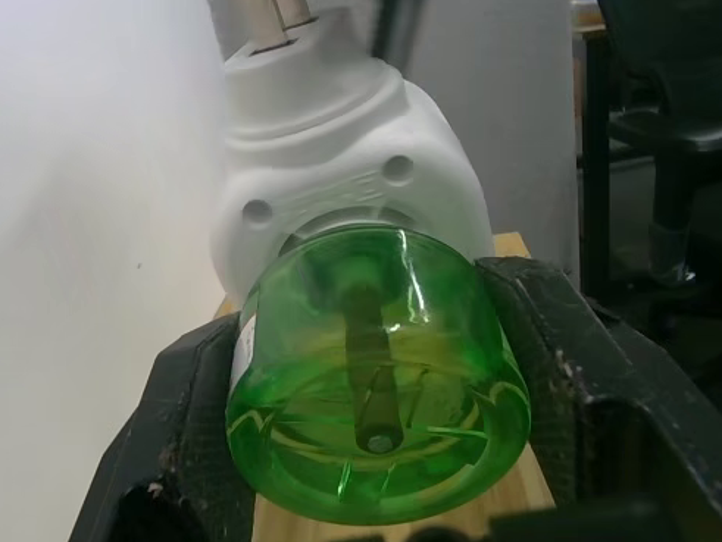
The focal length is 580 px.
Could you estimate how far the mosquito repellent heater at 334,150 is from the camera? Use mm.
105
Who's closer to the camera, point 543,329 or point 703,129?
point 543,329
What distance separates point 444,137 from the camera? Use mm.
112
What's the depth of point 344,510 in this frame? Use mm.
90
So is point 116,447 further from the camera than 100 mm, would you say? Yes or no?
no
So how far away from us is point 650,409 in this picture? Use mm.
63
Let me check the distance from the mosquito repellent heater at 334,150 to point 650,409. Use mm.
66
